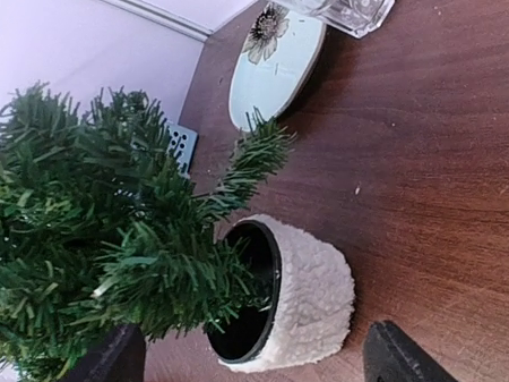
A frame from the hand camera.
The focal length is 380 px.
[request] For this frame, decide whether the end effector is aligned with the pale green flower-printed plate at (281,49) to within 0.9 inches.
[reply] No
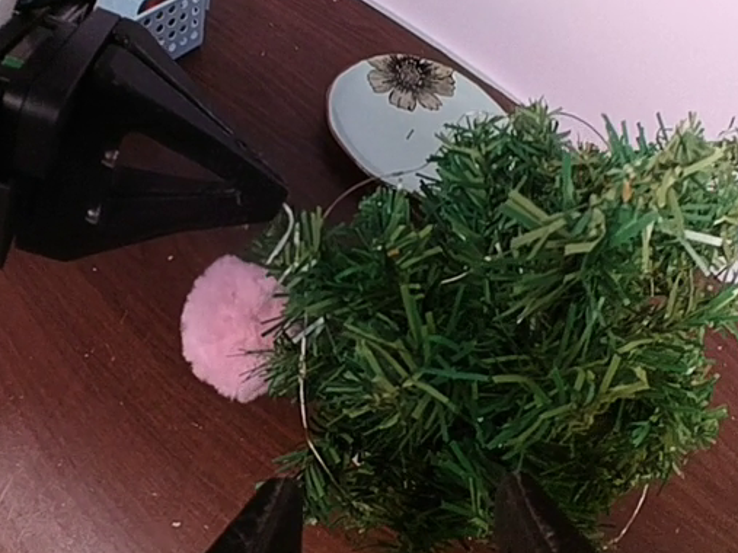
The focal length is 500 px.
[request] For this frame, decide whether the end effector is aligned with the pink pompom at (233,304) to within 2 inches.
[reply] No
